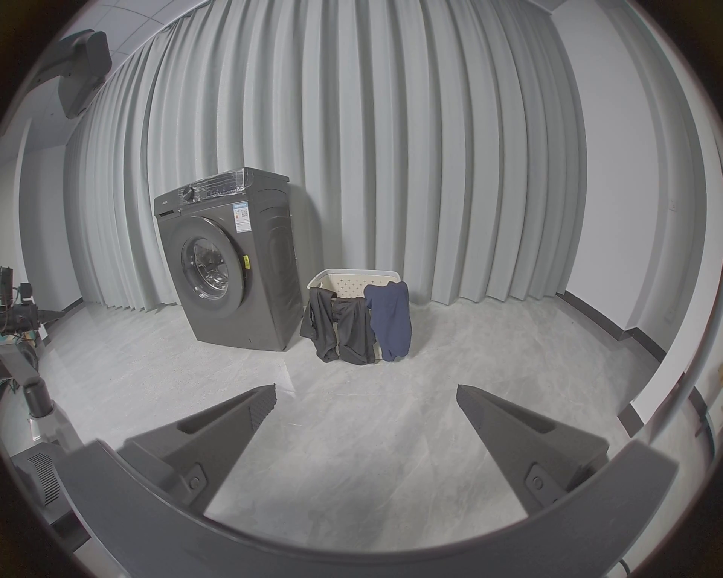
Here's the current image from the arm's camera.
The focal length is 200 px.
**Question:** Who is nearer to the camera, the spot at pixel (383,306) or the spot at pixel (381,446)?
**Answer:** spot at pixel (381,446)

**Question:** Say how far the spot at pixel (381,446) is from the spot at pixel (226,236). (in cm)
**Answer:** 94.4

**Question:** What distance separates the spot at pixel (301,329) from the camera, in cm?
**Answer:** 82.3

**Question:** Which is the far one, the spot at pixel (404,377) or the spot at pixel (481,214)?
**Answer:** spot at pixel (481,214)

**Question:** For this image, is the camera closer to the spot at pixel (226,236) or not, when compared with the spot at pixel (413,207)? True or false?
**Answer:** True

**Question:** How far is it from the spot at pixel (481,214) over to the spot at pixel (383,306), in cm?
**Answer:** 92.8

